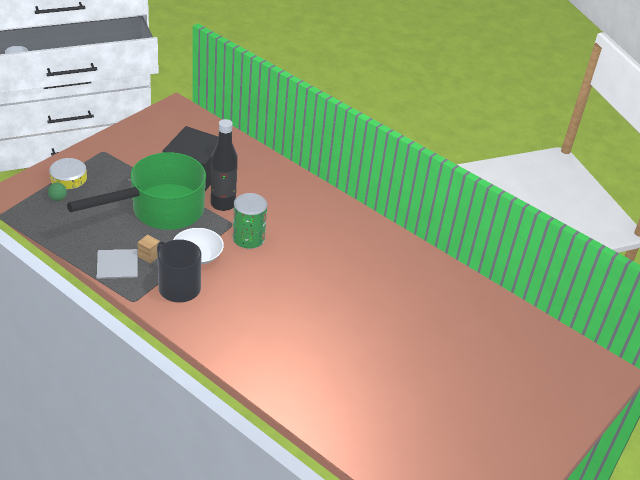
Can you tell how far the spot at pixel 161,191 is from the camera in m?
2.34 m.

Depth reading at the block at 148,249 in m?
2.13 m.

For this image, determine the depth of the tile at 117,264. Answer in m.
2.14 m.

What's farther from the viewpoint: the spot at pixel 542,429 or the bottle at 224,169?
The bottle at 224,169.

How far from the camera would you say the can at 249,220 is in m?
2.16 m.

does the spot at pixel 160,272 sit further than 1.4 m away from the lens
Yes.

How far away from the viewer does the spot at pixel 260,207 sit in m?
2.16 m.

